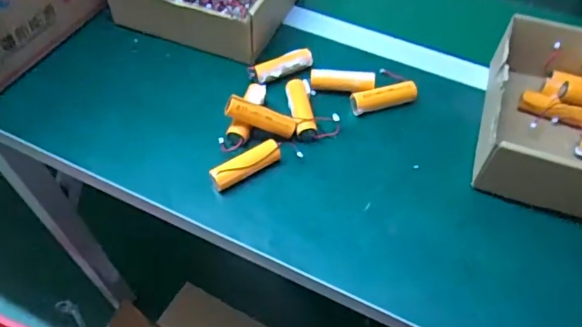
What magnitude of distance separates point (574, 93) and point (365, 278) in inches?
11.71

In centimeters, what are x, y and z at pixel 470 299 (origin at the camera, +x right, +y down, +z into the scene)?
(15.6, 11.8, 41.2)

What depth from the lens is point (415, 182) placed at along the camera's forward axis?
0.470 meters

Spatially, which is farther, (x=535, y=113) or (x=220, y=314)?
(x=220, y=314)

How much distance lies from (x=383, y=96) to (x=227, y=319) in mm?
655

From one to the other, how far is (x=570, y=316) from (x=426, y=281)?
122 mm

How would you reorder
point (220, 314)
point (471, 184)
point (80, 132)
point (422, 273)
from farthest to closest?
point (220, 314)
point (80, 132)
point (471, 184)
point (422, 273)

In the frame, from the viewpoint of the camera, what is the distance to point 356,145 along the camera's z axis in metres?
0.500

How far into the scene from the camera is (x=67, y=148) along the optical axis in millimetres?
501

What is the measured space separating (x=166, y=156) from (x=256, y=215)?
0.124 m

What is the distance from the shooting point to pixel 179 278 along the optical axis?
38.72 inches

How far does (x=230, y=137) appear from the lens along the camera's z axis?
1.601 feet

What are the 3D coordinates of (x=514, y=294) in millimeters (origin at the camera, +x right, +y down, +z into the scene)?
(194, 113, 410)

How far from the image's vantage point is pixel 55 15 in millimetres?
552

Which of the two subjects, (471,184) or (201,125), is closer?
(471,184)

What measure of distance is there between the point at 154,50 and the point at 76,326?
85.7 cm

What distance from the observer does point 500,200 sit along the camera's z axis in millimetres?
460

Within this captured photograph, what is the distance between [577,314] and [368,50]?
366mm

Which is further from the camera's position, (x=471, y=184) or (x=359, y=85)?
(x=359, y=85)

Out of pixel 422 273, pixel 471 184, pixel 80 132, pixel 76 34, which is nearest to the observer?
pixel 422 273

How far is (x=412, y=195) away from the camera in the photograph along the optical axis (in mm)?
462

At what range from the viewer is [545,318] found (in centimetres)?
40.2

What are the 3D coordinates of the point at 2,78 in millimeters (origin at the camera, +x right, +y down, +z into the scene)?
(-320, -94, 525)
